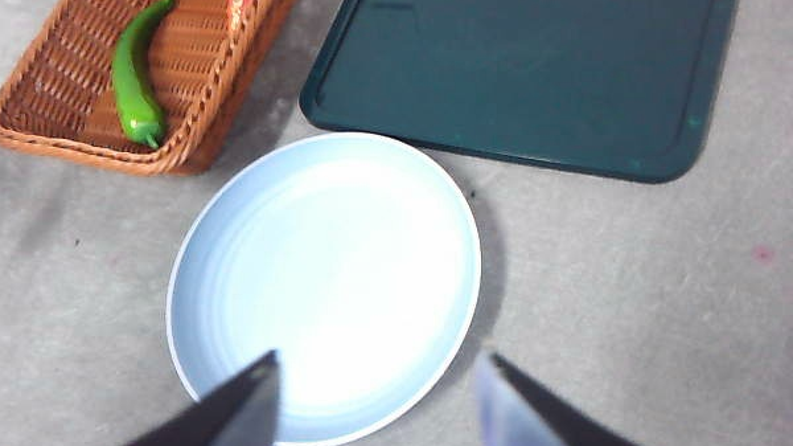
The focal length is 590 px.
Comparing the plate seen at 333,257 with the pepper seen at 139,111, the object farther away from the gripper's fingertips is the pepper.
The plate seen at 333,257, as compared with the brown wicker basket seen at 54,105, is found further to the right in the image.
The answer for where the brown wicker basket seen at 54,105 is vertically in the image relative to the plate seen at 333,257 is up.
